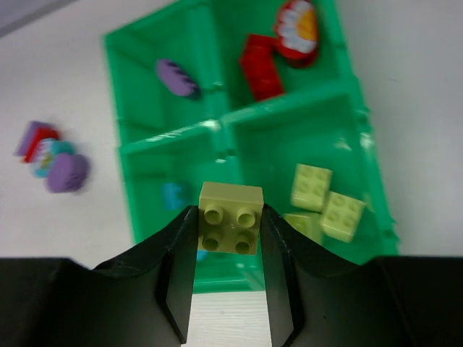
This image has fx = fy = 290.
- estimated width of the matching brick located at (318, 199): 3.5 cm.
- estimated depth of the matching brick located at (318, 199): 28.7 cm.
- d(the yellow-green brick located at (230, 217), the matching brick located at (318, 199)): 17.3 cm.
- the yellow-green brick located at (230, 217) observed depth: 13.9 cm.
